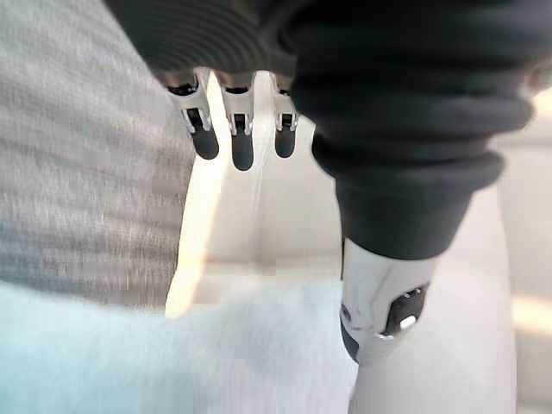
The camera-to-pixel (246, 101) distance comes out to 14.6 cm.
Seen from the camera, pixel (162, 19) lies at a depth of 6.8 cm.
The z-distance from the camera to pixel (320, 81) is 5.7 cm.
